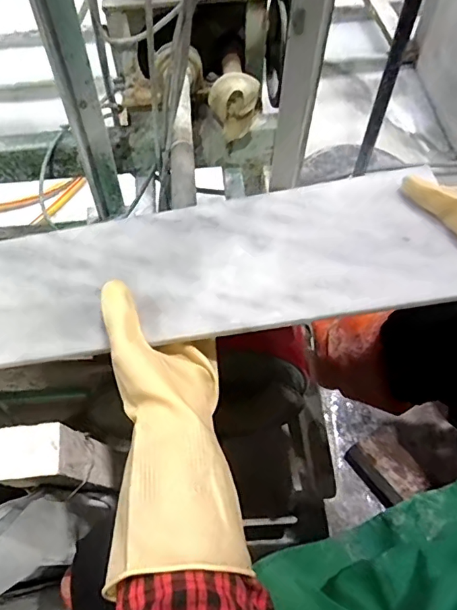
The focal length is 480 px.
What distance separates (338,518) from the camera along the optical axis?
1.063m

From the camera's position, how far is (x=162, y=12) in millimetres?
849

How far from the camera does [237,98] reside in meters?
0.871

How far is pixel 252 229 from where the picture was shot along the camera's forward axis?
462 millimetres

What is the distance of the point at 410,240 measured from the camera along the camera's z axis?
0.431m

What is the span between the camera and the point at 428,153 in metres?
1.693

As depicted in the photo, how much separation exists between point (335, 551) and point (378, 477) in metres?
0.654

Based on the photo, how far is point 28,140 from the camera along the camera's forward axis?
101.7 cm

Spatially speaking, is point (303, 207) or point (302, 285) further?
point (303, 207)

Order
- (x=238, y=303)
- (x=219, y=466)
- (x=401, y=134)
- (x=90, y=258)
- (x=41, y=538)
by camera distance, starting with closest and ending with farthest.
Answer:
(x=219, y=466)
(x=238, y=303)
(x=90, y=258)
(x=41, y=538)
(x=401, y=134)

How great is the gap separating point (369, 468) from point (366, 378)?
516mm

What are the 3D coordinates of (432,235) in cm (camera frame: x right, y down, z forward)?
(17.4, -5.9, 43.0)

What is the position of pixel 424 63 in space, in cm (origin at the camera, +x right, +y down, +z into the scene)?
(71.2, -88.3, 185.5)

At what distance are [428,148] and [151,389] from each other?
1635mm

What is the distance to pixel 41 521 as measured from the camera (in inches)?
21.85

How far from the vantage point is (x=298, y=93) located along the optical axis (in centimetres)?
82.8

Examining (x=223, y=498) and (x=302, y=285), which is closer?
(x=223, y=498)

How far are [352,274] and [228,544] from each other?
0.242 m

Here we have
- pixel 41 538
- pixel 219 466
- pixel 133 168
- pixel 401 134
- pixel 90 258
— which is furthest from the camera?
pixel 401 134

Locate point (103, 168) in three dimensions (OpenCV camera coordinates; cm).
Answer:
(-24.3, -26.3, 92.1)

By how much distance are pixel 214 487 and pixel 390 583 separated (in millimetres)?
189

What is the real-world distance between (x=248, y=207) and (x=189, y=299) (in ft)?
0.388

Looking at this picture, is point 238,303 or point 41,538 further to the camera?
point 41,538
